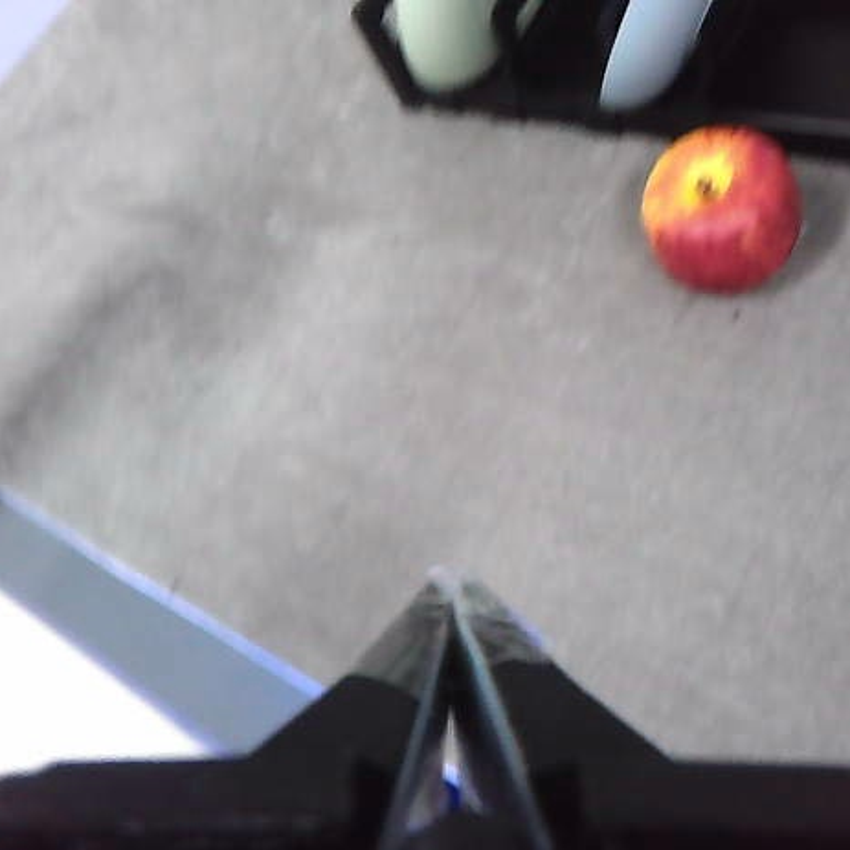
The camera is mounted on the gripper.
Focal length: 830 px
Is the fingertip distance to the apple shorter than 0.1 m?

No

